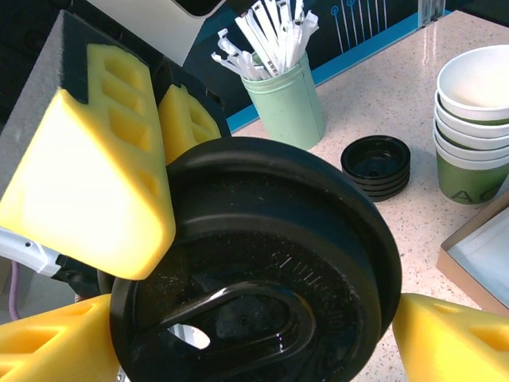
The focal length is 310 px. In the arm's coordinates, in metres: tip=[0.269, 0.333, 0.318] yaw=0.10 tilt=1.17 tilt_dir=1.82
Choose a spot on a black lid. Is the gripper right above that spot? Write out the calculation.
Black lid: pixel (263, 262)
Going straight down, the gripper lands at: (260, 309)
Gap right in the image ≈ 0.010 m
Gap up in the image ≈ 0.001 m
Image right, in the arm's axes = (cos(yaw), sin(yaw)) = (cos(0.10), sin(0.10)) = (0.995, 0.100)
Image up, in the arm's axes = (-sin(yaw), cos(yaw)) = (-0.100, 0.995)
Move = gap right × image right + gap up × image up = 0.010 × (0.995, 0.100) + 0.001 × (-0.100, 0.995) = (0.010, 0.002) m
New position = tip + move = (0.269, 0.333) + (0.010, 0.002) = (0.279, 0.335) m
Length of the move = √(0.010² + 0.002²) = 0.010 m
Lined up (within 0.02 m)? 0.010 < 0.02, so yes
